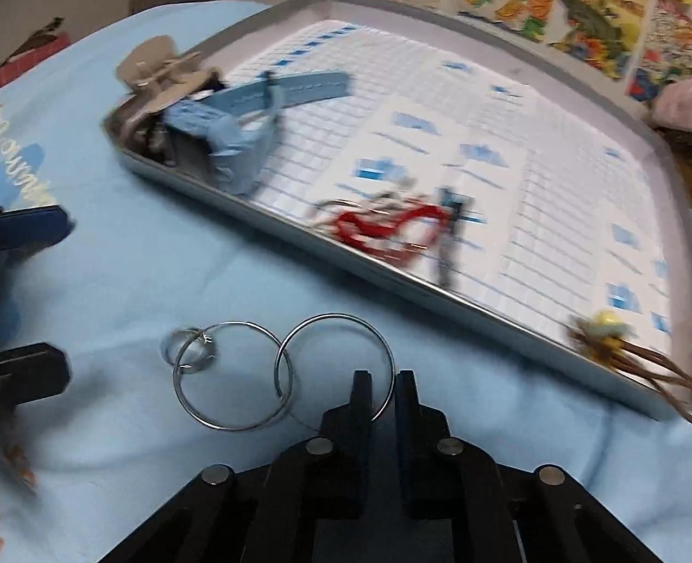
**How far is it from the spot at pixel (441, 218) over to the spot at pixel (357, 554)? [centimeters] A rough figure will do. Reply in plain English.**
distance from the spot at pixel (441, 218) to the spot at pixel (357, 554) is roughly 14 centimeters

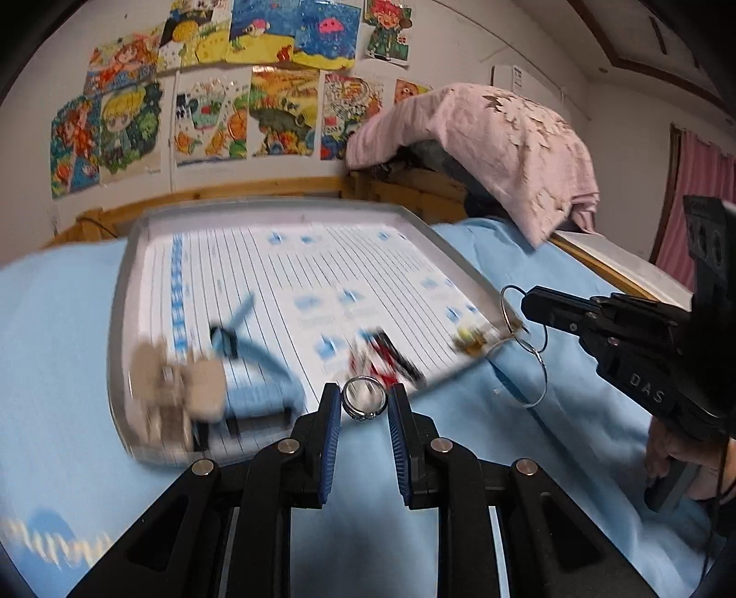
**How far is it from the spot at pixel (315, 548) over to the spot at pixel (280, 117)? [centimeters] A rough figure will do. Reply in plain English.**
distance from the spot at pixel (315, 548) to the spot at pixel (280, 117) is roughly 112 centimeters

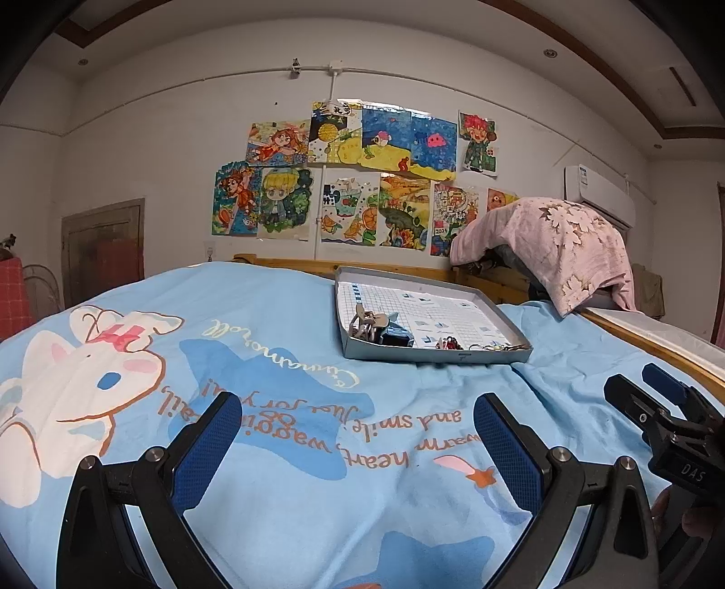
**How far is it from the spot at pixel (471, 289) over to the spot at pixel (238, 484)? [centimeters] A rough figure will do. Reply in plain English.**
distance from the spot at pixel (471, 289) to the spot at pixel (238, 484) is roughly 63 centimeters

